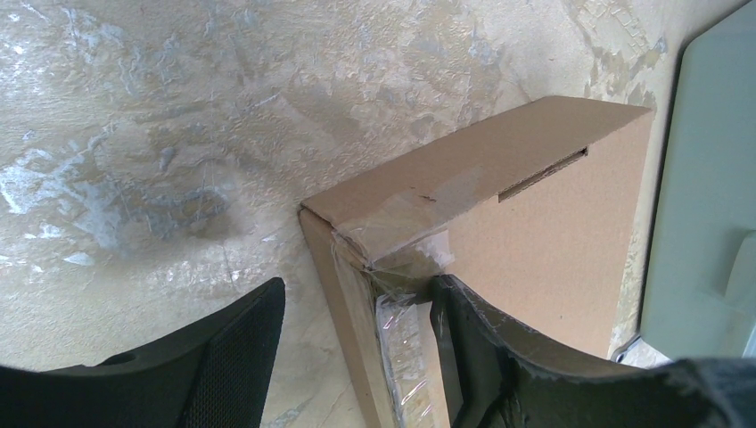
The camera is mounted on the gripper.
| the taped box at (499, 209) left-right relation to gripper | right |
